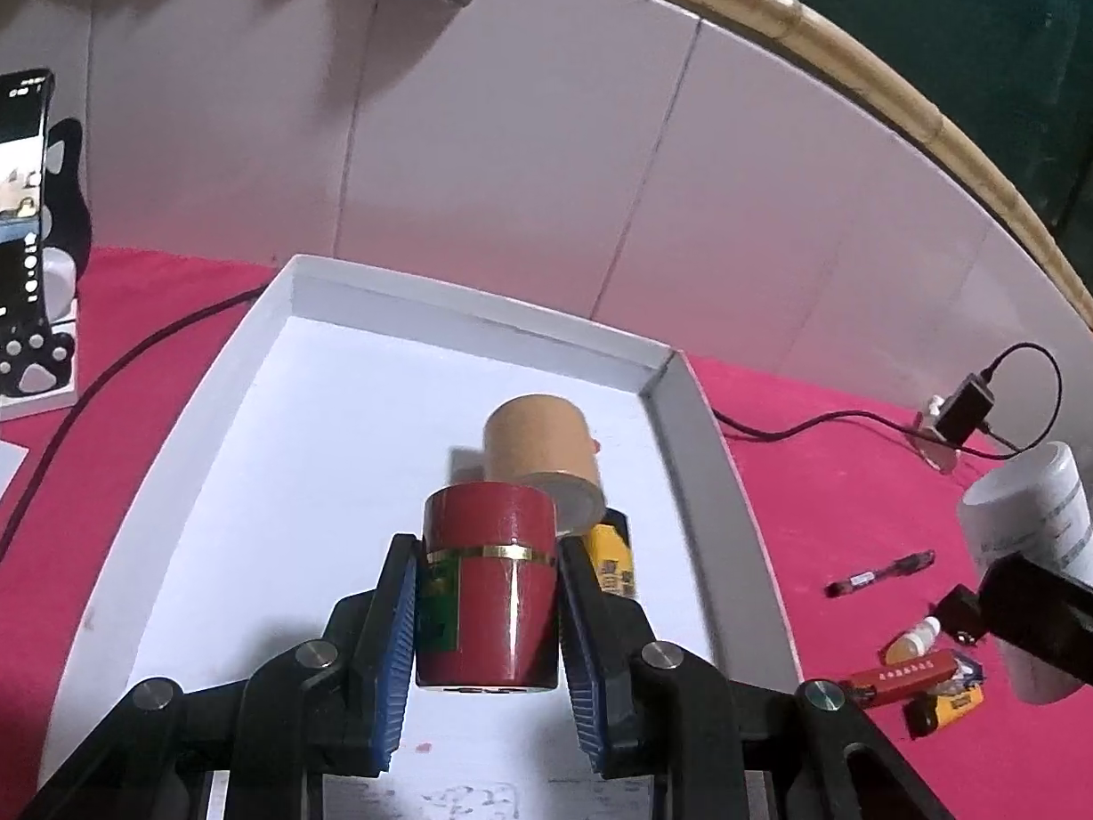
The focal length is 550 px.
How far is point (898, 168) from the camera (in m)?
0.320
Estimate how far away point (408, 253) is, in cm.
36.1
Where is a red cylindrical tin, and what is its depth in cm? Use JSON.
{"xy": [486, 588], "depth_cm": 9.8}
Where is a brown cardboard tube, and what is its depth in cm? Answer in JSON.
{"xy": [540, 450], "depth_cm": 22.0}
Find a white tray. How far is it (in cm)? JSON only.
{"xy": [348, 410], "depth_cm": 27.6}
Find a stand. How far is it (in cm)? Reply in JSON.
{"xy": [70, 198], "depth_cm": 22.5}
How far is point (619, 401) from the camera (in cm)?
34.6
